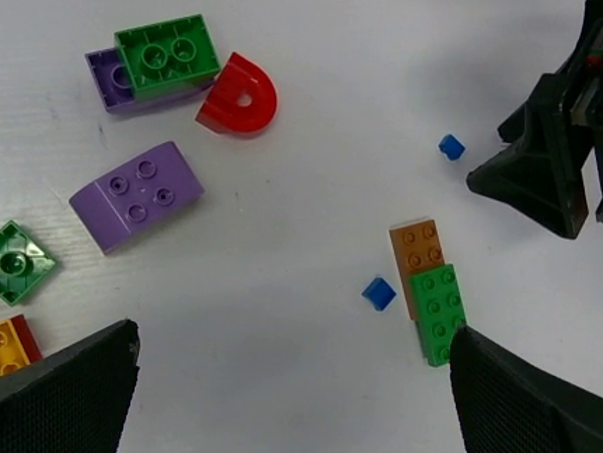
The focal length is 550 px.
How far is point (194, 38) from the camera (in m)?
0.30
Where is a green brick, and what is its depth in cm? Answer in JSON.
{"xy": [11, 264], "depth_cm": 28.2}
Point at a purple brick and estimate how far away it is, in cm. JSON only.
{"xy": [154, 185], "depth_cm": 27.7}
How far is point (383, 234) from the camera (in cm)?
37.2
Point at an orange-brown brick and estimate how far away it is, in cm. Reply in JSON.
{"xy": [417, 241], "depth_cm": 37.1}
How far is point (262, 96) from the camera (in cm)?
33.4
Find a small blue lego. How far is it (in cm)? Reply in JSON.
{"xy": [379, 292], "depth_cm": 36.5}
